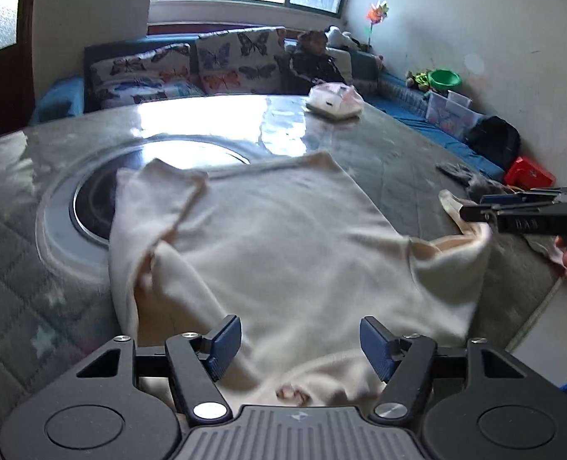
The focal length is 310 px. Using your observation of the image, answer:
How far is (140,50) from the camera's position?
1.510 meters

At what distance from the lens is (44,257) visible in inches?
9.12

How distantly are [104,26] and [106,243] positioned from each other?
1.945 m

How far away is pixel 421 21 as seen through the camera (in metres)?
2.073

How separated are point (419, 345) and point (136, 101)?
167.2 cm

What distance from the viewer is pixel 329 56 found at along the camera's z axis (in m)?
1.949

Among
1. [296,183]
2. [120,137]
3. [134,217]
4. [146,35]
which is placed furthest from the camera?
[146,35]

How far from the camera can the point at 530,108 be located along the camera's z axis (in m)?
1.550

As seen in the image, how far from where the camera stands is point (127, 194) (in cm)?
29.4

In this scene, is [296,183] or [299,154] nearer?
[296,183]

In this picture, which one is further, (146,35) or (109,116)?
(146,35)

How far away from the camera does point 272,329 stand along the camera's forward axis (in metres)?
0.212

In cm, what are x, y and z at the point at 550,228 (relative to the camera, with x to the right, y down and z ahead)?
(21.9, -0.5, 18.7)

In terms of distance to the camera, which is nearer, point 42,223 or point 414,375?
point 414,375

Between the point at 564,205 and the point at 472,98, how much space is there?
2.337 meters

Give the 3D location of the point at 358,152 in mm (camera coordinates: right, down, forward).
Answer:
(126, -133, 510)

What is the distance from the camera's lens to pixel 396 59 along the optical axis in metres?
2.429

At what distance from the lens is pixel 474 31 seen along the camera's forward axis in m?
1.714

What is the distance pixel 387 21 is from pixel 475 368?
3188 mm

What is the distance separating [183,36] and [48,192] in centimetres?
184.5

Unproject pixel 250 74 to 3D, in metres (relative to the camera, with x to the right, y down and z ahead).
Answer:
(-0.224, -1.014, 1.843)

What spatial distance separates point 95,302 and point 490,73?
102.12 inches

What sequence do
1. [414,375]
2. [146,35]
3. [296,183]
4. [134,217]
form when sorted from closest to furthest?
[414,375] < [134,217] < [296,183] < [146,35]
